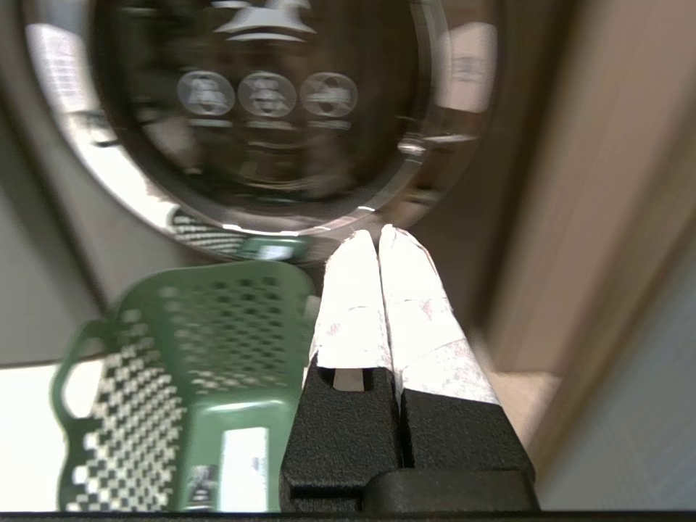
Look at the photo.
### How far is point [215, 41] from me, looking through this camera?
I'd say 52.2 centimeters.

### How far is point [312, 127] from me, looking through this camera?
I'd say 59.3 centimeters.

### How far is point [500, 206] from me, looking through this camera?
I'd say 70.4 centimeters.

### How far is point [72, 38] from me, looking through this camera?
I'd say 50.4 centimeters.

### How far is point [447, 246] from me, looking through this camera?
I'd say 72.9 centimeters.

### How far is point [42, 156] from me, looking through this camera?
I'd say 61.4 centimeters.

